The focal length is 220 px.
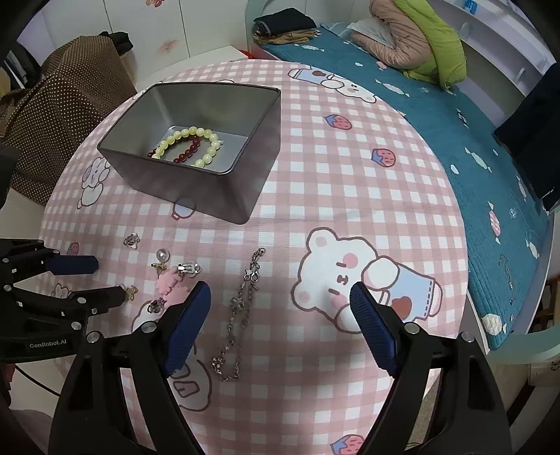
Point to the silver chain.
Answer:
(242, 308)

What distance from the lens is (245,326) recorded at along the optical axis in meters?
0.142

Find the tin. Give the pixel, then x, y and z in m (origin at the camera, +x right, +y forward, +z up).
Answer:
[196, 186], at (-0.053, 0.131, 0.027)

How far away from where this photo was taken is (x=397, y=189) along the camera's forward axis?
0.186 m

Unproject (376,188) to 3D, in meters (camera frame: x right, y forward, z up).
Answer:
(0.091, 0.186, 0.037)

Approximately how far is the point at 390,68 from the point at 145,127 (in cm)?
123.1

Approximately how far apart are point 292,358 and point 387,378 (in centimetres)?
8.0

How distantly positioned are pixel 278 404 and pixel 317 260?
0.381ft

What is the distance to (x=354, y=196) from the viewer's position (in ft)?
0.598

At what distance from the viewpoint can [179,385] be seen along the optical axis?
0.121 m

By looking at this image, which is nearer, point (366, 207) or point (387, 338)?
point (387, 338)

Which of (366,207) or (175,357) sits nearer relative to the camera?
(175,357)

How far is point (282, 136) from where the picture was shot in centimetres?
20.9

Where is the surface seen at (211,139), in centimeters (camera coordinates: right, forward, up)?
(-6.7, 19.6, 8.8)

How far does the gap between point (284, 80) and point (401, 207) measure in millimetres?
231

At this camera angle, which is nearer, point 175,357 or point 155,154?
point 175,357

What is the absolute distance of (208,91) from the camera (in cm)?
15.9

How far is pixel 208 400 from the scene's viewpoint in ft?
0.386

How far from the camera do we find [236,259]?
0.161m
